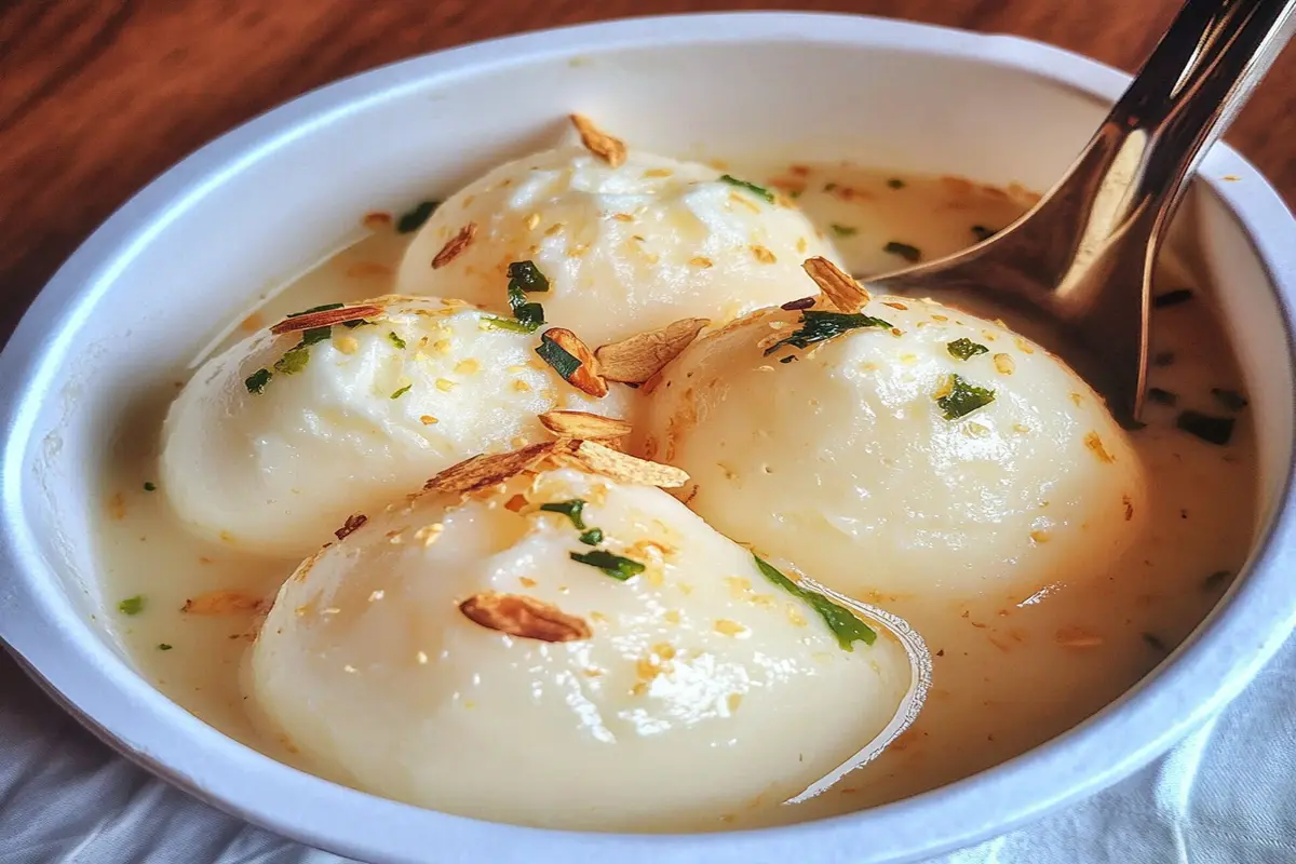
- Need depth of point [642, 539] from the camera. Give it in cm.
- Close to 14.2cm.
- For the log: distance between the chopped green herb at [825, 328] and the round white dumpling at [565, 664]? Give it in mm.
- approx 39mm
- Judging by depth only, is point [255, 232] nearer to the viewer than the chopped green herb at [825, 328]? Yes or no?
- no
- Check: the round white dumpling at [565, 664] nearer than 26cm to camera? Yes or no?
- yes
